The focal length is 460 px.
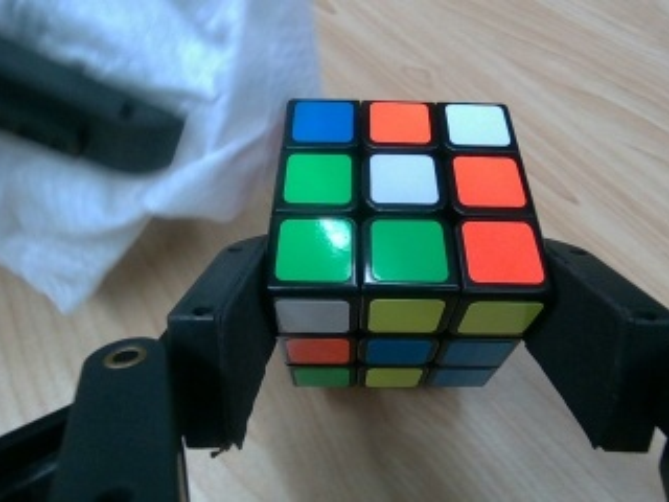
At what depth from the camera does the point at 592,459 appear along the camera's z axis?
0.431ft

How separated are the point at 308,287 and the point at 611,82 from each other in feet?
0.756

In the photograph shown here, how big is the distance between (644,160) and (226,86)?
0.188 meters

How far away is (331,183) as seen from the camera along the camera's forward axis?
0.085 meters

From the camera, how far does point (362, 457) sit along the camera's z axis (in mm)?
135

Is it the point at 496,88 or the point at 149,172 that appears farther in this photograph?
the point at 496,88

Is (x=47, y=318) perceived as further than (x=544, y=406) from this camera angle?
Yes

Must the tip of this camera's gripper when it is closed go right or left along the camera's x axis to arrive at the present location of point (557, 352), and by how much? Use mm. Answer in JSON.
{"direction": "right", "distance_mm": 25}

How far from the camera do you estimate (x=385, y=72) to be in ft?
0.770

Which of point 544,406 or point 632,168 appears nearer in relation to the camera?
point 544,406

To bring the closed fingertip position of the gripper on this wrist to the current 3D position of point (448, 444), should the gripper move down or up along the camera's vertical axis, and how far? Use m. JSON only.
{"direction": "down", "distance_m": 0.052}

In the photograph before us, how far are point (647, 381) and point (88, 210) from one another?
120mm

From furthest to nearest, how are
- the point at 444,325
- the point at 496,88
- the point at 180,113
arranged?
the point at 496,88
the point at 180,113
the point at 444,325

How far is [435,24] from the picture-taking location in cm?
25.8

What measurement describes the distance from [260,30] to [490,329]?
0.268ft

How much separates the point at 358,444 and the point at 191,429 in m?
0.081

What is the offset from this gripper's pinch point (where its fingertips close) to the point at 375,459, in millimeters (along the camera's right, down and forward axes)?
(-2, 55, 22)

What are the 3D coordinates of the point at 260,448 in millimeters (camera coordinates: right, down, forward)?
(-22, 59, 137)

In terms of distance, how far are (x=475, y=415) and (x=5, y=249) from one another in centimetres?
14.6

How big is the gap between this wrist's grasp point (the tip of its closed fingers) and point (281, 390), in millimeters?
60

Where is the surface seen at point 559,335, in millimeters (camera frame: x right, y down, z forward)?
(39, 15, 77)

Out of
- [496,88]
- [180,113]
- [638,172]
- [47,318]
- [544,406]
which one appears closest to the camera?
[180,113]

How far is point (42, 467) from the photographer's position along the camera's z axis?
6.3cm

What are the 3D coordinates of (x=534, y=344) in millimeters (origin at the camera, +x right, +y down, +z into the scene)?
(38, 18, 85)

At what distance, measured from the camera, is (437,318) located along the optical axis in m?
0.080

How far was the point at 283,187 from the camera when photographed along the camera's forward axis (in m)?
0.085

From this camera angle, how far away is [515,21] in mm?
257
